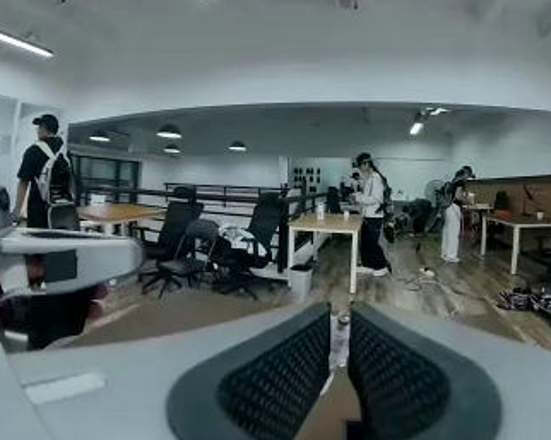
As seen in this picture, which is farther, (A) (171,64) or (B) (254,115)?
(B) (254,115)

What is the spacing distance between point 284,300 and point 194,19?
12.820 ft

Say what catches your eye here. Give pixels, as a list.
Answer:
- pen (339, 336)

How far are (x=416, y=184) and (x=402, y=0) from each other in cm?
360.6

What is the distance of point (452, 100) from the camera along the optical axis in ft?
7.091

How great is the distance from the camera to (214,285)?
298.1 cm

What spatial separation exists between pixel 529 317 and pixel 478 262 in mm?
1866

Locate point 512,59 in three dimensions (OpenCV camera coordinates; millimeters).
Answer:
(2656, -1825, 1797)

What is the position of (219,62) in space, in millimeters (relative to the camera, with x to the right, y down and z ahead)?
(-814, -2006, 3070)

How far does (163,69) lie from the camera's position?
3397 mm

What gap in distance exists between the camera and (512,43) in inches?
69.14

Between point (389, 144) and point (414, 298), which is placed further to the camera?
point (389, 144)

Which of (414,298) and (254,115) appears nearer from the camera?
(414,298)

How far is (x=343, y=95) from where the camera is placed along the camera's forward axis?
8.491 ft

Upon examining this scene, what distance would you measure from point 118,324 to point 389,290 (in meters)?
2.734

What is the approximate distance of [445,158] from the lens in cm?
448.5

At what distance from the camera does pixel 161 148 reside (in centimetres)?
587.1

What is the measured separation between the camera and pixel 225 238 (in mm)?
2750
